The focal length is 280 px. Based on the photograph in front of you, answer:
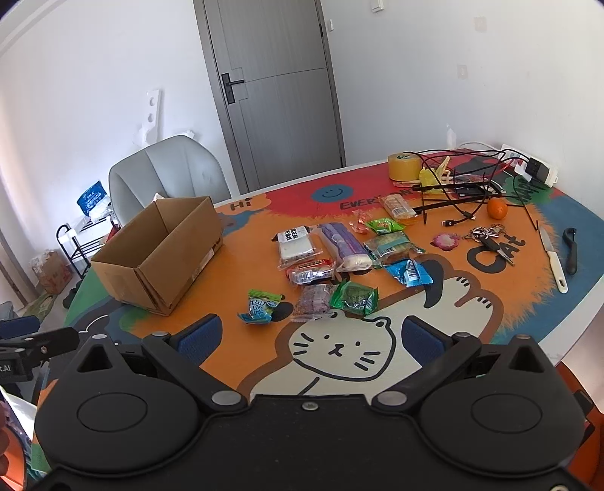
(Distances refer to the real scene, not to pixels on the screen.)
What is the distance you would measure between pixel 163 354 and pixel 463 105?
106.0 centimetres

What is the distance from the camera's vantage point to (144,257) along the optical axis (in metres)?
0.50

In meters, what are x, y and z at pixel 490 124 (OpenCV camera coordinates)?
(0.572, -0.397, 0.698)

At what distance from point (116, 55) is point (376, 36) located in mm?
1745

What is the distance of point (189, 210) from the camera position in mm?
508

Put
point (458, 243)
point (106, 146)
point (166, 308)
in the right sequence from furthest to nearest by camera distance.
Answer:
point (106, 146) > point (458, 243) > point (166, 308)

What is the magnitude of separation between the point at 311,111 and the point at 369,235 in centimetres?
179.2

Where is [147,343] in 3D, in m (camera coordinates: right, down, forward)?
(-0.053, 0.031, 0.078)

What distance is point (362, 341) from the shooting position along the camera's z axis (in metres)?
0.31

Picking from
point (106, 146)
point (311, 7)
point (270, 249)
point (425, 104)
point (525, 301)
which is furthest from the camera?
point (106, 146)

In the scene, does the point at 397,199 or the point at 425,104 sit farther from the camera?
the point at 425,104

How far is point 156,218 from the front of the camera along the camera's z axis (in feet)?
1.73

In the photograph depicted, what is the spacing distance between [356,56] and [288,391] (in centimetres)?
172.2

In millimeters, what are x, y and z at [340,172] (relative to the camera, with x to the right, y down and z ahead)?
(79, -205, 735)

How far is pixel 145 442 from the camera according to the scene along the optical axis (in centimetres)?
3.7

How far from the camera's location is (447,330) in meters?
0.30

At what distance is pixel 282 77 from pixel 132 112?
3.707ft

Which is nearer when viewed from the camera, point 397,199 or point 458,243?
point 458,243

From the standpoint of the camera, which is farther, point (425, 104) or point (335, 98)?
point (335, 98)

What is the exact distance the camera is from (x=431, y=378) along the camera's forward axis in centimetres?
6.3

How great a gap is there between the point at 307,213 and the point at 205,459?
1.795 feet

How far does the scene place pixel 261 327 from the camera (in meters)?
0.35

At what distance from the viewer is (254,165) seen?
2.07 meters
